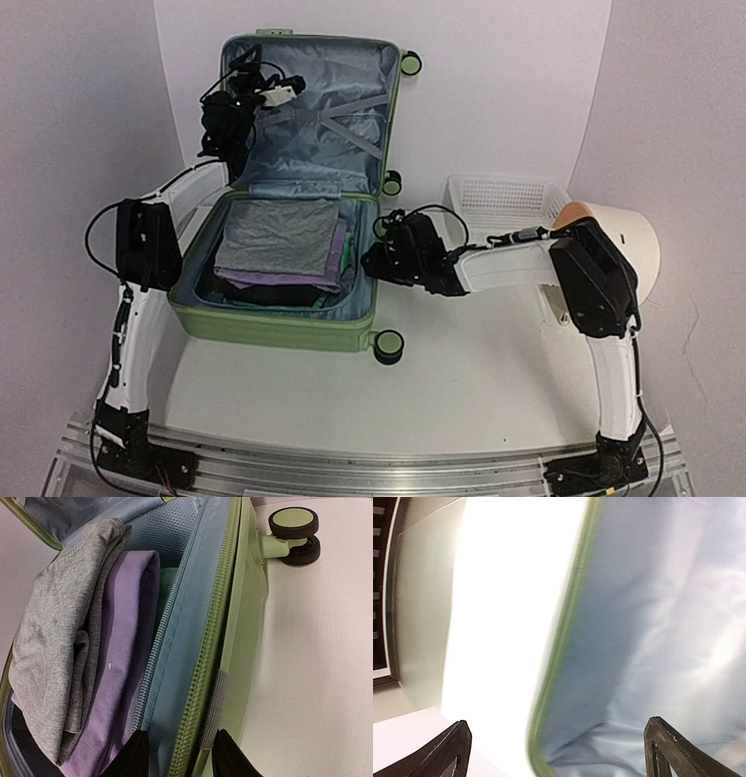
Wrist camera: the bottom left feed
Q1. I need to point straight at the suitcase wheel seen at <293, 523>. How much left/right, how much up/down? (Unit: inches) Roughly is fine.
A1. right 4, up 5

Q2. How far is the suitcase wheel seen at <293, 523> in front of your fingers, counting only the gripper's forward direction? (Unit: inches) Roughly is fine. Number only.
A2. 5

